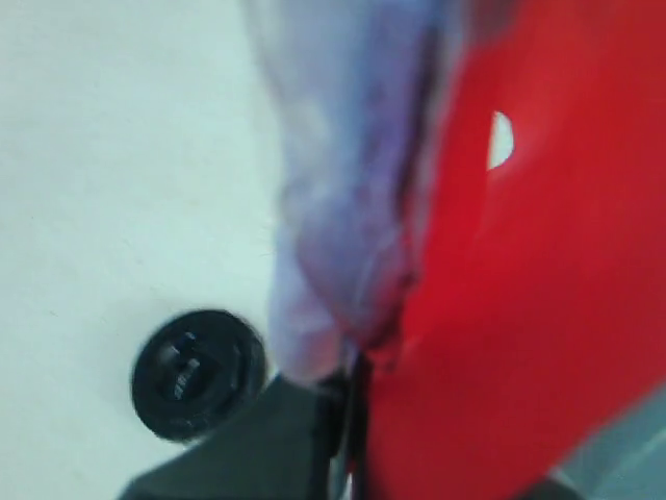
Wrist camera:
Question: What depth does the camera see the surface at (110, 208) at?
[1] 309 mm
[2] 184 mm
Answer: 1

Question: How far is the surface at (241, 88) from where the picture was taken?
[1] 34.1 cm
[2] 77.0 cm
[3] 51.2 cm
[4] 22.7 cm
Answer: 1

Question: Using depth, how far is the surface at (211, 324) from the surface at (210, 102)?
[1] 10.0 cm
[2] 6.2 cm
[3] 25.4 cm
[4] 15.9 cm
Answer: 4

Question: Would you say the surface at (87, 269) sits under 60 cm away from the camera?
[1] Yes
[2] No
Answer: 1

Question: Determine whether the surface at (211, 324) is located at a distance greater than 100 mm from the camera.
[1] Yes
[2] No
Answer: 1

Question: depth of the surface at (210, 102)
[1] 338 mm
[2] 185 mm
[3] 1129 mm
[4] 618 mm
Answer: 1

